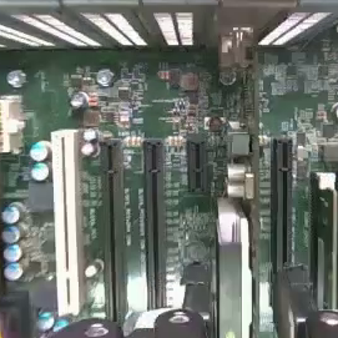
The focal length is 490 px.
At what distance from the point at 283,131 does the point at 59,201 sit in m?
0.111

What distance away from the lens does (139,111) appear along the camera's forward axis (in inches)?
9.37

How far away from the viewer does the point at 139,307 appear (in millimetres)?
249

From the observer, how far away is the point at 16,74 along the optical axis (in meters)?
0.238

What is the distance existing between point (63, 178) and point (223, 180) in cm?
7.6

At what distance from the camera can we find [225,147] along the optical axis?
23.8 centimetres

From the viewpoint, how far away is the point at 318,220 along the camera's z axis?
23.4 centimetres

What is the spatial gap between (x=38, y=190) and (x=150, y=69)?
7.8cm

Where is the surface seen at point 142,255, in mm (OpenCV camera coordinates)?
(-12, 42, 246)

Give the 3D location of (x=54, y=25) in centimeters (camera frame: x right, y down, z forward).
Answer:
(-3.7, -4.7, 16.1)

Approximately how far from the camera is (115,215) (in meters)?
0.243

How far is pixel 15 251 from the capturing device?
0.243 meters

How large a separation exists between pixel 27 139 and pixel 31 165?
13 millimetres

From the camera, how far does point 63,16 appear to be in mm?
145

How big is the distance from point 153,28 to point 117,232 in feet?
0.366

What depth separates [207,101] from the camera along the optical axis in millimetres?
236

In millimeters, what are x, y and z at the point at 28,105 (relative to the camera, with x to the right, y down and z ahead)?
(-67, -31, 240)

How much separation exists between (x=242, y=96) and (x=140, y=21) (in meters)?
0.091
